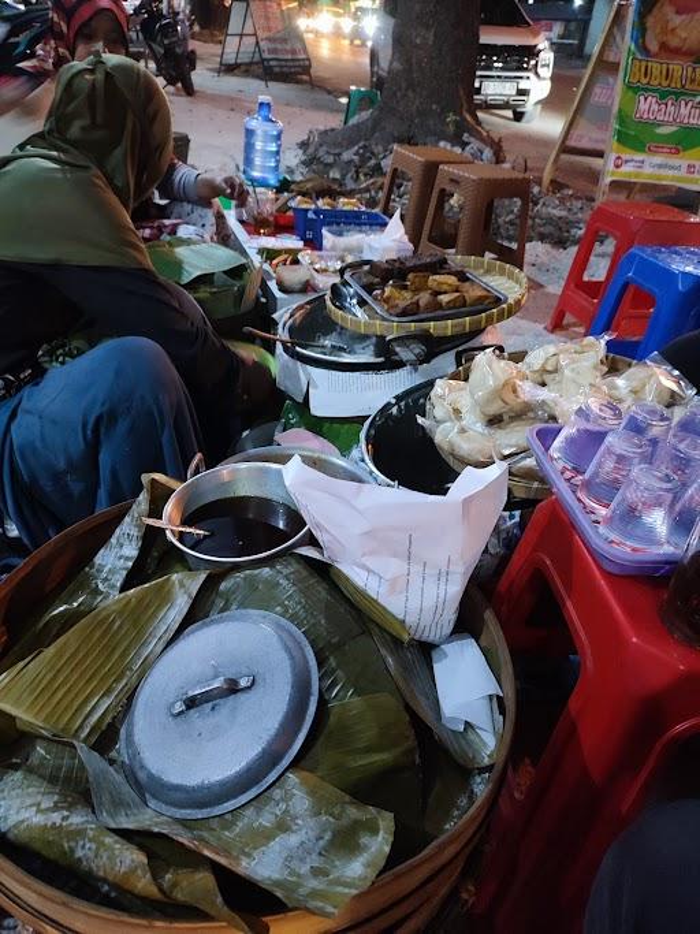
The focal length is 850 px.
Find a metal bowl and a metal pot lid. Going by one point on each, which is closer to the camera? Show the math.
Metal bowl: pixel (306, 457), depth: about 125.2 cm
Metal pot lid: pixel (219, 714), depth: about 91.8 cm
Comparison: 91.8 < 125.2
Closer to the camera: metal pot lid
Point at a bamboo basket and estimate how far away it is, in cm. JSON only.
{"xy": [451, 324], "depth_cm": 156.5}
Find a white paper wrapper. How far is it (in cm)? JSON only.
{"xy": [402, 539], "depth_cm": 98.7}
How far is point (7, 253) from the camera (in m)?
1.474
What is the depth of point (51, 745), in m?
0.976
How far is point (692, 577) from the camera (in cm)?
91.1
